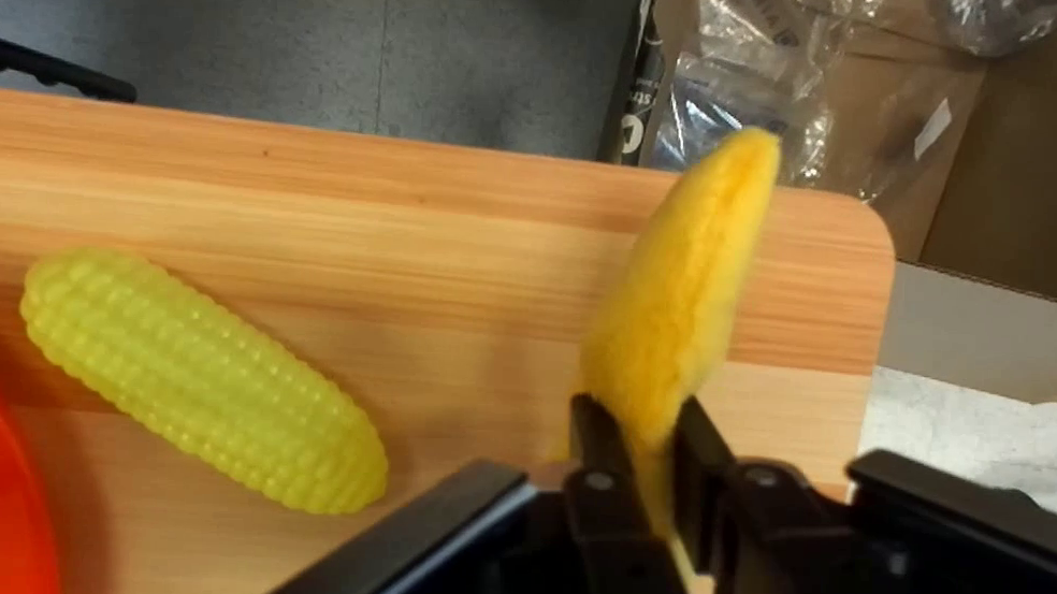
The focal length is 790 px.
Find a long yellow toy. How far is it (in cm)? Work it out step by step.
Position in the image: (684, 287)
Edge pixels: (602, 300), (730, 338)
Apparent size = sqrt((730 - 602)^2 + (338 - 300)^2) = 134 px
True size ≈ 2.9 cm
Distance = focal length * true size / apparent size = 790 * 2.9 / 134 = 17.1 cm
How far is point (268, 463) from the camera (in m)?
0.177
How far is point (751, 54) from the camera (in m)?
0.723
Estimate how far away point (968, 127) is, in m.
0.737
